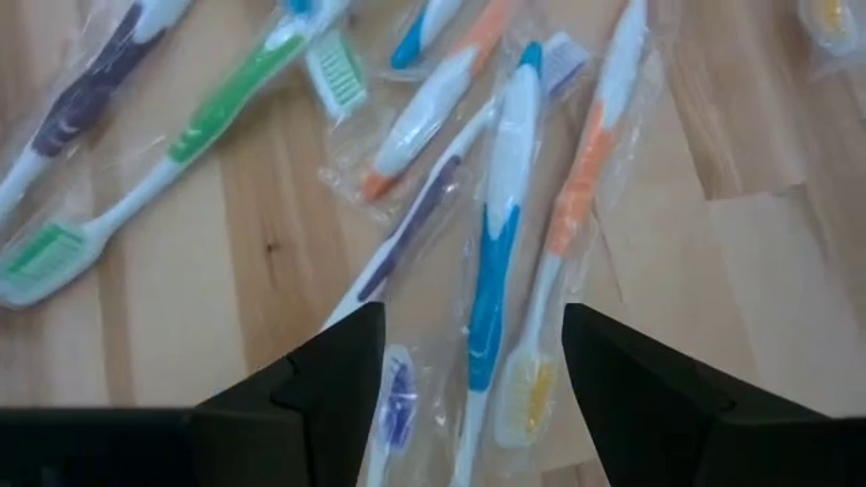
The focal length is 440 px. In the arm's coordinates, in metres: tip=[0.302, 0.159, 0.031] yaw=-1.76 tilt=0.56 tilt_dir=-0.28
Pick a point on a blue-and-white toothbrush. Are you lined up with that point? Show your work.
Blue-and-white toothbrush: pixel (494, 244)
Going straight down, the gripper lands at: (457, 324)
Offset right in the image ≈ 0.011 m
Offset up in the image ≈ 0.026 m
Image right, in the arm's axes = (cos(yaw), sin(yaw)) = (cos(-1.76), sin(-1.76)) = (-0.188, -0.982)
Image up, in the arm's axes = (-sin(yaw), cos(yaw)) = (0.982, -0.188)
Move = offset right * image right + offset up * image up = 0.011 * (-0.188, -0.982) + 0.026 * (0.982, -0.188) = (0.023, -0.016) m
New position = tip + move = (0.302, 0.159) + (0.023, -0.016) = (0.325, 0.143) m
Distance to move = sqrt(0.023^2 + (-0.016)^2) = 0.028 m
Lined up (within 0.02 m)? 0.028 >= 0.02, so no
